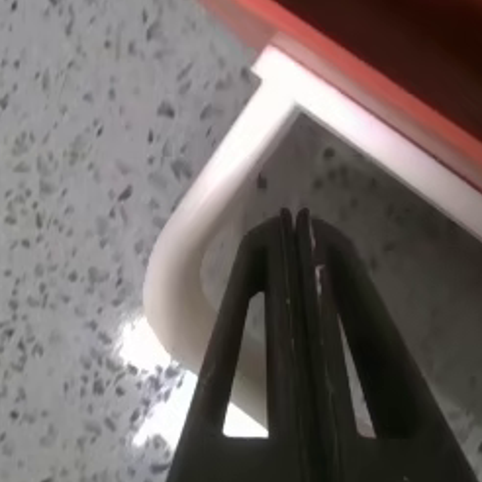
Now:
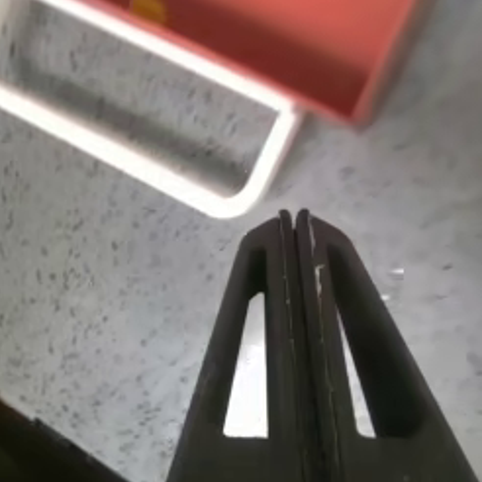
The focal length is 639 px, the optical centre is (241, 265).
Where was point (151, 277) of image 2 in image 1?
out of view
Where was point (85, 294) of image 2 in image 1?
out of view
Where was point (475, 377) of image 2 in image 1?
out of view
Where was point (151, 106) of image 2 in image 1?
out of view
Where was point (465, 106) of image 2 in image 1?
out of view
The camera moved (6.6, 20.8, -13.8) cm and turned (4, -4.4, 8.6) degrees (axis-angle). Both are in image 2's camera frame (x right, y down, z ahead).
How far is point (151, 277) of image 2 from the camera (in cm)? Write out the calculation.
Same point in image 1: out of view, so can't triangulate
Estimated depth ≈ 30.6 cm
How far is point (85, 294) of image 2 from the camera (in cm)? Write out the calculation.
Same point in image 1: out of view, so can't triangulate
Estimated depth ≈ 31.6 cm
